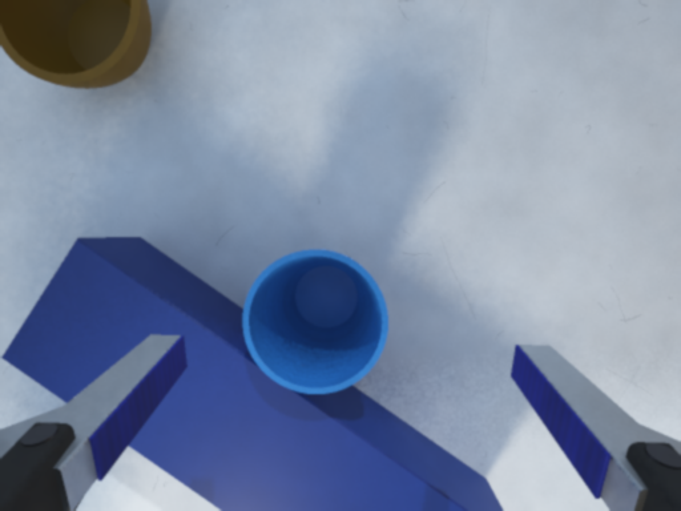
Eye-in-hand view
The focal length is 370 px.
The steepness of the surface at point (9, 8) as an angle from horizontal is 80°.
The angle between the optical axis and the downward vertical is 4°.
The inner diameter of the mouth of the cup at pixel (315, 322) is 5 cm.
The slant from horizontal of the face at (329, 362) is 82°.
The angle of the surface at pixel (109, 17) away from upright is 90°.
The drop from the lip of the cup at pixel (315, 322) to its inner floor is 6 cm.
